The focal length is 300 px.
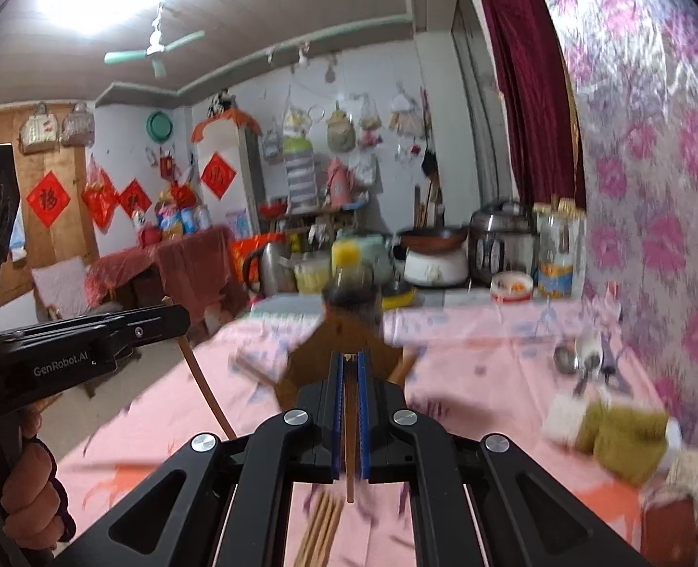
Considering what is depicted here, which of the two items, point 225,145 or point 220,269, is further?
point 225,145

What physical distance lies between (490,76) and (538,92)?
1.576 metres

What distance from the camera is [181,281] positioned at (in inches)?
66.39

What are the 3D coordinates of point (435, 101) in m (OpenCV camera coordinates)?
(0.666, -1.416, 1.921)

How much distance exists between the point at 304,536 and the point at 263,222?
259.6cm

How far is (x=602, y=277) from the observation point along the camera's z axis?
0.508 m

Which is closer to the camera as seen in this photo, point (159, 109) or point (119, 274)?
point (119, 274)

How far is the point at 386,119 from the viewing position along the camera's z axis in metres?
2.216

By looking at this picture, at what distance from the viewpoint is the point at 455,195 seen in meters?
2.141

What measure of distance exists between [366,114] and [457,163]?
88.3cm

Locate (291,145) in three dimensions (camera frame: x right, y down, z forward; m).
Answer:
(-0.455, -1.086, 2.122)

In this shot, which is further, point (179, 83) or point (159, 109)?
point (159, 109)

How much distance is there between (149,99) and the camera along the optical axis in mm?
1986

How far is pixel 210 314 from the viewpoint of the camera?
2.044 m

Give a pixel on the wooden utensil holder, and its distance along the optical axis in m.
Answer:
[351, 335], 0.338 m

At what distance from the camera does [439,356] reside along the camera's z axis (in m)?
0.536

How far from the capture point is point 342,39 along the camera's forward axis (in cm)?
183.8

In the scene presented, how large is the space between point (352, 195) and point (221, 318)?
140.7 cm

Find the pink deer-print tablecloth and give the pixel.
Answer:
[472, 361]
